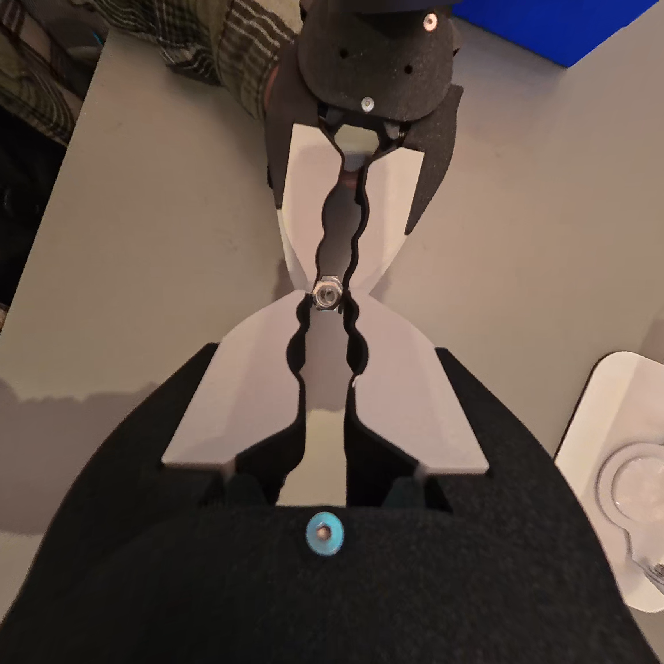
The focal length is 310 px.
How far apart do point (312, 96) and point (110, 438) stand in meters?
0.159

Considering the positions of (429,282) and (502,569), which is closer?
(502,569)

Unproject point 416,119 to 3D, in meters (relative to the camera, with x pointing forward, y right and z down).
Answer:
(0.145, 0.040, -0.102)

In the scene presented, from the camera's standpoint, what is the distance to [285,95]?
0.467 feet

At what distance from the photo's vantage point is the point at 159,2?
20.3 cm

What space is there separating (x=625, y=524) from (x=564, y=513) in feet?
1.225

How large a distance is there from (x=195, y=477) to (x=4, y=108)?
0.357 m

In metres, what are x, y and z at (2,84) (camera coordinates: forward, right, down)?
(0.221, -0.247, -0.186)

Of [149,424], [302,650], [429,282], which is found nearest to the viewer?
[302,650]

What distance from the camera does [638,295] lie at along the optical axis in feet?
0.974

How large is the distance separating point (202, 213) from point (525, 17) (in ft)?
1.018

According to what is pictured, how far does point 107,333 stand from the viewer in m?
0.281

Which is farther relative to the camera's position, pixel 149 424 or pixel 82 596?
pixel 149 424

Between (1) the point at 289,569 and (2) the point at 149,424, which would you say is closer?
(1) the point at 289,569

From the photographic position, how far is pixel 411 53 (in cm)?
13.7

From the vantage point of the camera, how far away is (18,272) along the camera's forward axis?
28.8cm

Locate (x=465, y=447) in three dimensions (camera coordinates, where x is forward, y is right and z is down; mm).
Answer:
(69, 28, 24)

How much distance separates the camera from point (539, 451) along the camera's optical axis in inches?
2.69

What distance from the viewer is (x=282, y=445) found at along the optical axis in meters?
0.070

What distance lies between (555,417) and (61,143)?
0.527 m

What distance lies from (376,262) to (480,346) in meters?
0.179

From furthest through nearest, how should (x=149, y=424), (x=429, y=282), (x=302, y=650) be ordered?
(x=429, y=282) > (x=149, y=424) > (x=302, y=650)

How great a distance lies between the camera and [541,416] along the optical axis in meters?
0.305
